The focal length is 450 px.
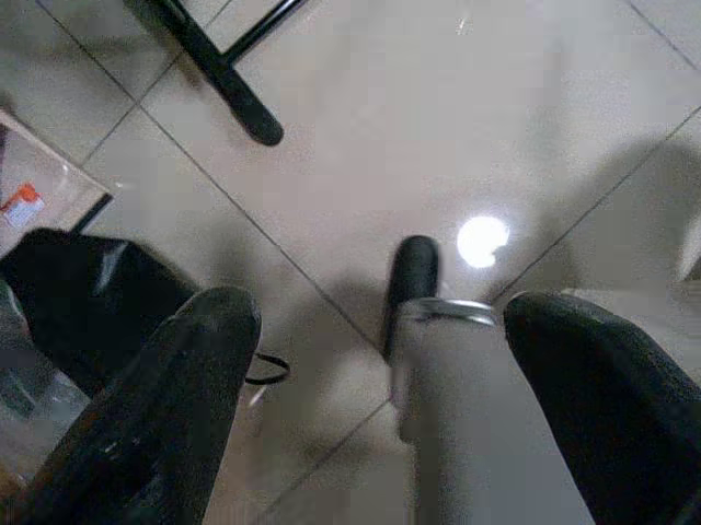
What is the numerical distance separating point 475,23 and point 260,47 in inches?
11.47

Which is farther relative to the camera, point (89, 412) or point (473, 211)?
point (473, 211)

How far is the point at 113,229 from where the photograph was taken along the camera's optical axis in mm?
671

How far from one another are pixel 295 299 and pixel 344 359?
113 mm

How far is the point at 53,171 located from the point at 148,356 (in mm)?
730

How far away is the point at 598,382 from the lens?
0.073 metres

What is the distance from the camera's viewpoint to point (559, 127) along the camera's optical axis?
593mm

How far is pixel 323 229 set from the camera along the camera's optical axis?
635 millimetres

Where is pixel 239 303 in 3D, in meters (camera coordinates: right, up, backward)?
(-0.025, -0.009, -0.096)

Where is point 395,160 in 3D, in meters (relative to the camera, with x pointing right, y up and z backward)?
(0.057, 0.142, -0.608)

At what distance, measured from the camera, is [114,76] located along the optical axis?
25.17 inches

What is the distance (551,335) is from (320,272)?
56.0cm

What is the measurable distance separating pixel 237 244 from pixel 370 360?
0.257 metres

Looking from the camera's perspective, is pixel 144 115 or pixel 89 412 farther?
pixel 144 115

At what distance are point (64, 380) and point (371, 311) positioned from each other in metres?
0.395

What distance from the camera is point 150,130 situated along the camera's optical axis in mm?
641

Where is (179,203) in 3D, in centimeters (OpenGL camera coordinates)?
(-25.8, 8.8, -65.3)

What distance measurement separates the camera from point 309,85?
602 mm

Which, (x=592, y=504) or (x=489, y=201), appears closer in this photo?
(x=592, y=504)

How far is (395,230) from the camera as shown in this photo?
623mm

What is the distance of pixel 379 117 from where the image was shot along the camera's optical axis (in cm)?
60.4
